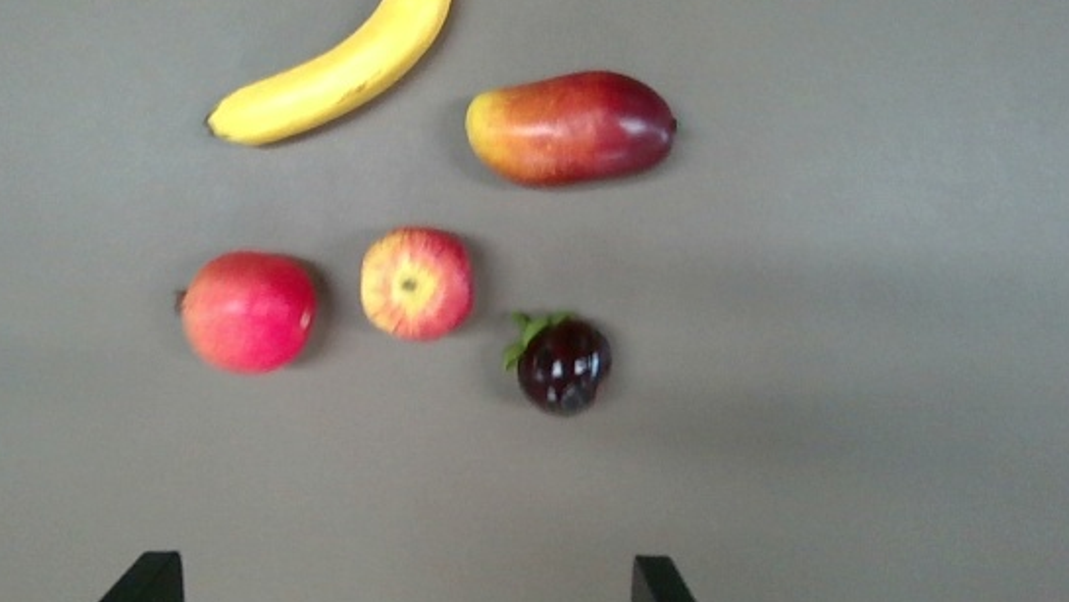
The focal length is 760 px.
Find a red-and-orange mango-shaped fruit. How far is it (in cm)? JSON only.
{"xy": [581, 124], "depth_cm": 42.7}
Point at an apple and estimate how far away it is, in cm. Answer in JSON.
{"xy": [416, 271], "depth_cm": 43.8}
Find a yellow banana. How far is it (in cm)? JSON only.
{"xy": [328, 85], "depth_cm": 45.4}
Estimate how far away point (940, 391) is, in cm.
48.7
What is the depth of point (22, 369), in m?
0.532
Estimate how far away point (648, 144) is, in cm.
43.3
